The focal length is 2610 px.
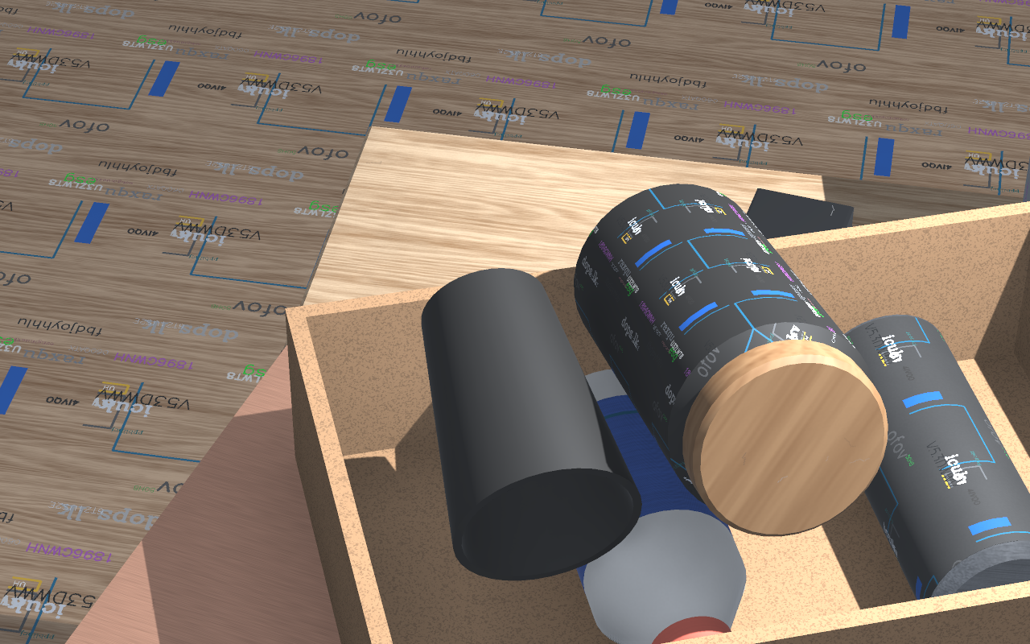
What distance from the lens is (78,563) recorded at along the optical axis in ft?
6.25

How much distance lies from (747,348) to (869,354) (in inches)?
5.91

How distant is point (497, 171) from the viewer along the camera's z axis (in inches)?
45.51

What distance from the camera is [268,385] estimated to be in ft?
3.43

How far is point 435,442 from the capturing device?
1016 mm

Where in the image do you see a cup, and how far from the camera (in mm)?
(520,433), 867 mm

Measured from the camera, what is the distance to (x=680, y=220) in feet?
3.02

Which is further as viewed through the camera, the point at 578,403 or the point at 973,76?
the point at 973,76

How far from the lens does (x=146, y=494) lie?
6.439 feet

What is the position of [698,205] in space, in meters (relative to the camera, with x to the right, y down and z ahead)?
(0.066, -0.041, 0.931)

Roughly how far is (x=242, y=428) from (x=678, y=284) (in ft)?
0.73

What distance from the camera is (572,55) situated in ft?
7.92

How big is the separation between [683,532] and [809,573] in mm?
83

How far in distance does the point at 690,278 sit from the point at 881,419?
8.4 centimetres

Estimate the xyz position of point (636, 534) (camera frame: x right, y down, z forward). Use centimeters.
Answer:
(4.2, 7.3, 90.1)

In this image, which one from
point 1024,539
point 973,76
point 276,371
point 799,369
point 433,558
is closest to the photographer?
point 799,369

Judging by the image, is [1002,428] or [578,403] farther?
[1002,428]

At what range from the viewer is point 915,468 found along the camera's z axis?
935mm
